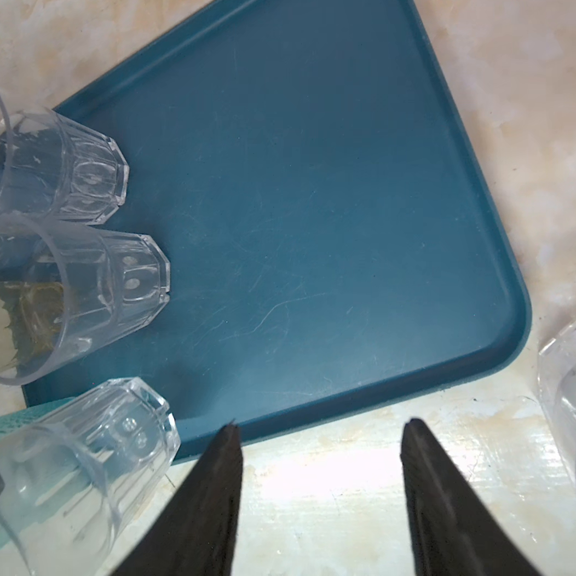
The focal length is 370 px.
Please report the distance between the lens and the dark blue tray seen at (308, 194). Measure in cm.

Around 24.9 cm

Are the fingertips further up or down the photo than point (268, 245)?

Down

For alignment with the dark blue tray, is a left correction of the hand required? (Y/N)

Y

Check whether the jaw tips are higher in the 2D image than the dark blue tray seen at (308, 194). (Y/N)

N

